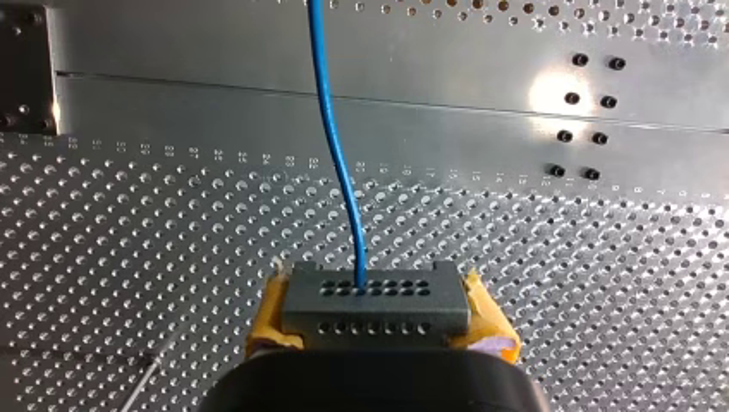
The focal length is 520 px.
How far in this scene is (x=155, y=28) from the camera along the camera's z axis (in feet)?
1.33

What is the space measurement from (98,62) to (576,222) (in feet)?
1.37

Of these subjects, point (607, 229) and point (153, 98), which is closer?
point (153, 98)

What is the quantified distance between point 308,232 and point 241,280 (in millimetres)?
77

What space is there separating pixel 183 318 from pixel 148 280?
0.05 metres

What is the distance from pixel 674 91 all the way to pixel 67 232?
1.722ft

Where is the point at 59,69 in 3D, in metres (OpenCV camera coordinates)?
(-0.244, -0.120, 0.412)

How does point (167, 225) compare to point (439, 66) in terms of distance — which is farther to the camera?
point (167, 225)

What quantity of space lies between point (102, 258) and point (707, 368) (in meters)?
0.58

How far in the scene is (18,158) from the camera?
434 millimetres

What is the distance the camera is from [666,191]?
1.470 ft

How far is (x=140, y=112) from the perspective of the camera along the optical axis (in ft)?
1.39

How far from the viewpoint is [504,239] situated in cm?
46.1

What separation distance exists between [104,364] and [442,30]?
43.1cm

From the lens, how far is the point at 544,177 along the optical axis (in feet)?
1.46

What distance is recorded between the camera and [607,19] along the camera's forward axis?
405 millimetres

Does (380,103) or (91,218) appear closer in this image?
(380,103)

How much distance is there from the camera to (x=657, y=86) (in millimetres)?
421

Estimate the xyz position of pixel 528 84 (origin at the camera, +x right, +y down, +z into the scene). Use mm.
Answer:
(131, -110, 420)

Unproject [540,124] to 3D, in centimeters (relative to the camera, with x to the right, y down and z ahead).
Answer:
(14.4, -8.0, 42.9)

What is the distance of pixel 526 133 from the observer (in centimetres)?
43.1
